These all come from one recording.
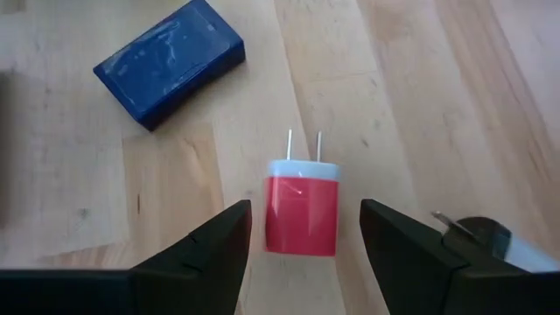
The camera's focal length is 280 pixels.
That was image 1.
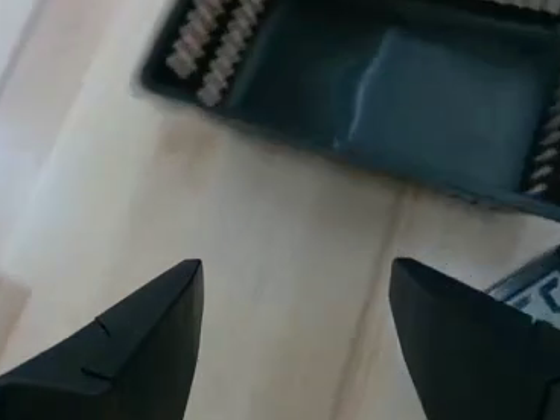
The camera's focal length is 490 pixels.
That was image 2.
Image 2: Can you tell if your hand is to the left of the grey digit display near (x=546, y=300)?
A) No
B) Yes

B) Yes

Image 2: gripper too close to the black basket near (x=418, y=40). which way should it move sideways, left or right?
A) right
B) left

B) left

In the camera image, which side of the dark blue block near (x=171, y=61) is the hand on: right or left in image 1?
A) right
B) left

A) right

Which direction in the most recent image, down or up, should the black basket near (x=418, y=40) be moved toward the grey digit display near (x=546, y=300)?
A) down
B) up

A) down

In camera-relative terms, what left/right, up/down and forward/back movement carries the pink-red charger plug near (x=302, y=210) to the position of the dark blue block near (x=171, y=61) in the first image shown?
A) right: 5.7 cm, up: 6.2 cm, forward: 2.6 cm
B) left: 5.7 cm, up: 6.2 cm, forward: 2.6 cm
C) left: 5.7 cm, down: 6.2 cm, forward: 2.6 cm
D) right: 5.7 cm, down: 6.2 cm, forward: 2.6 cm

B) left: 5.7 cm, up: 6.2 cm, forward: 2.6 cm

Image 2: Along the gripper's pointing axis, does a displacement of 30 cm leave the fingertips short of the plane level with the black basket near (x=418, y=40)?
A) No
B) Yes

A) No

